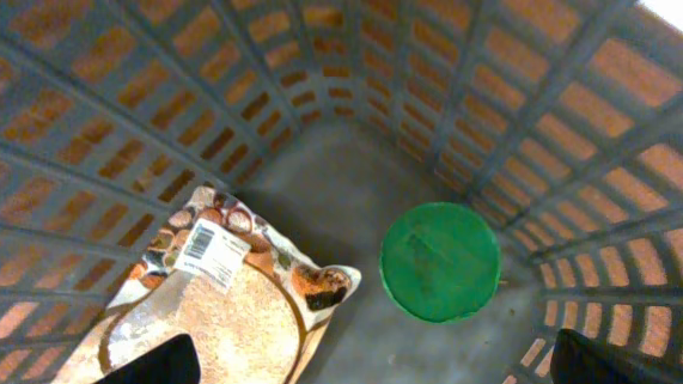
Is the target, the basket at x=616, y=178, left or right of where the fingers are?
Right, as far as I can tell.
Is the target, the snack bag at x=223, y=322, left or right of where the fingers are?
Left, as far as I can tell.
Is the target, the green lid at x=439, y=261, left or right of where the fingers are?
Right, as far as I can tell.
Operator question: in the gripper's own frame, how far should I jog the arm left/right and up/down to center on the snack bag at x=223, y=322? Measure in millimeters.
It's 110 mm left and 116 mm down.
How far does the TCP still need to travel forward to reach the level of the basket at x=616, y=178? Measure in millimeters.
Approx. 73 mm.
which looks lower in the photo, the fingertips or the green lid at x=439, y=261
The fingertips are lower in the photo.
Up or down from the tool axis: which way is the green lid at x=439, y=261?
The gripper should go down.
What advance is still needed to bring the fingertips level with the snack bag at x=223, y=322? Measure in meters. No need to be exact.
Roughly 0.14 m.
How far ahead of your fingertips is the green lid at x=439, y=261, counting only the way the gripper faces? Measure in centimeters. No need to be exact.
About 11 cm along the axis.
